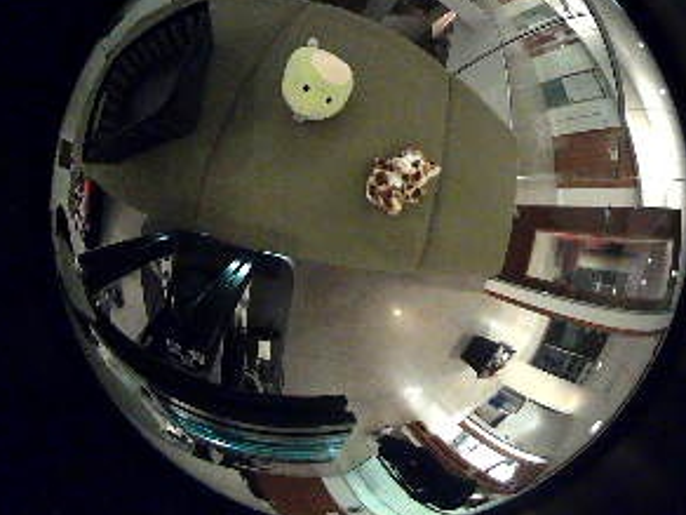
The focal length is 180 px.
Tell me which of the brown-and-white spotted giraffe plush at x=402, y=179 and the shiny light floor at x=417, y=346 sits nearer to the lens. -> brown-and-white spotted giraffe plush
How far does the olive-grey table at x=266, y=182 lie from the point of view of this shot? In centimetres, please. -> 31.7
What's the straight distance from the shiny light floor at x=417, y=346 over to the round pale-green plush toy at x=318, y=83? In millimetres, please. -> 1544
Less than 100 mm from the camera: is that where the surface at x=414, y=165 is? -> No
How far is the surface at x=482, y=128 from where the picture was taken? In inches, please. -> 16.2
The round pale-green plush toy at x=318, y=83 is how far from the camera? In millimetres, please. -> 185
